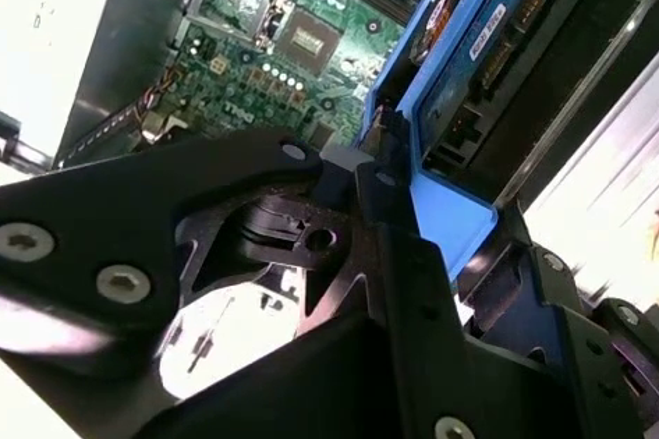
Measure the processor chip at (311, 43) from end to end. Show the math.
Actual size ≈ 4.0 cm
Opposite edges: (285, 27), (330, 55)
Size in the image = √((330 - 285)² + (55 - 27)²) = 53 px
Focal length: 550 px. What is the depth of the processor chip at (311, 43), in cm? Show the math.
Depth = focal length × actual size / size in the image = 550 × 4.0 / 53 = 41.5 cm
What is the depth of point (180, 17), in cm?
42.6
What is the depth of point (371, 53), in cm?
43.9
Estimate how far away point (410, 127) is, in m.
0.155
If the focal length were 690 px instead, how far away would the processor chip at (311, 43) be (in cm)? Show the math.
Depth = focal length × actual size / size in the image = 690 × 4.0 / 53 = 52.1 cm
